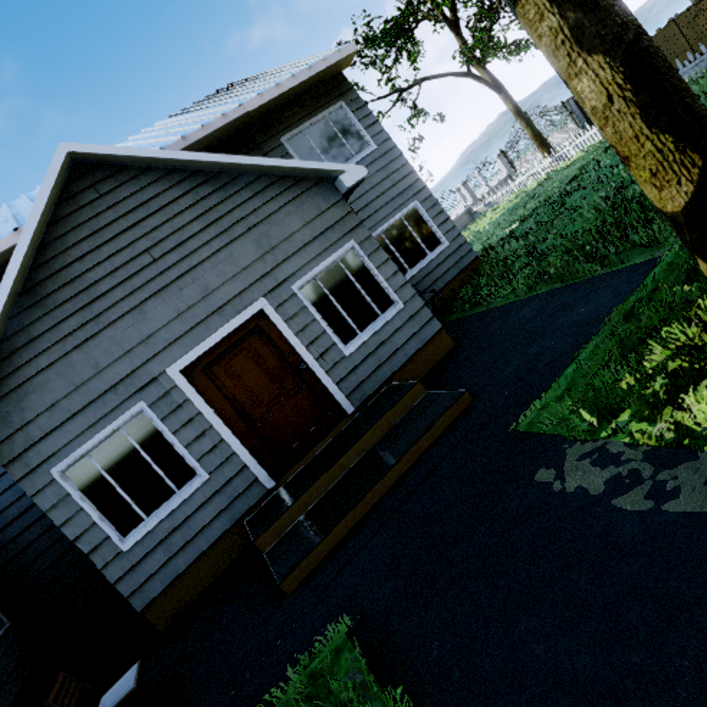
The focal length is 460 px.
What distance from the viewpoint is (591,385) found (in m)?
4.13

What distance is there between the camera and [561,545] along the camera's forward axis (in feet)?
9.71

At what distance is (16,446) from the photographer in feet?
18.8

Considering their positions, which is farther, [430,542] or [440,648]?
[430,542]

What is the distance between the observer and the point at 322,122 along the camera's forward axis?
10.9 m

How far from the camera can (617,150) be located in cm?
336

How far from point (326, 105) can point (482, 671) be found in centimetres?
1143

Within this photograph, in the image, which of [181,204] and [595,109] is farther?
[181,204]

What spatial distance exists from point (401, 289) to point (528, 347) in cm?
253

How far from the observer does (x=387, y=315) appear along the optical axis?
7.59m

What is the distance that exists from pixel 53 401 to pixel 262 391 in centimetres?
266

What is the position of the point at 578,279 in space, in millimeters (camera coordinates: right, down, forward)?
(3300, -1101, 6715)

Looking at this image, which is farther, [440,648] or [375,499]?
[375,499]

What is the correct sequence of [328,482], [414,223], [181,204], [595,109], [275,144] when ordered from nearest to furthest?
1. [595,109]
2. [328,482]
3. [181,204]
4. [275,144]
5. [414,223]

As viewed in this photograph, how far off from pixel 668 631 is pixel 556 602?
589 mm

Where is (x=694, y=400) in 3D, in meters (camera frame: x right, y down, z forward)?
(2.39, 0.32, 3.23)

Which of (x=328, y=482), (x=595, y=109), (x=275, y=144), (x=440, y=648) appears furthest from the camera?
(x=275, y=144)

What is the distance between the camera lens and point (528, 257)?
32.3ft

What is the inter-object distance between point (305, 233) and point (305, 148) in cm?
451

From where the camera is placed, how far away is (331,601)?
4.13m

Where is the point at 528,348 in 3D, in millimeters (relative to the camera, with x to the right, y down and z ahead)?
(2221, -77, 5853)

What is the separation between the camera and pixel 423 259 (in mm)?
11429

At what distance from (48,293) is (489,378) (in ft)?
19.2
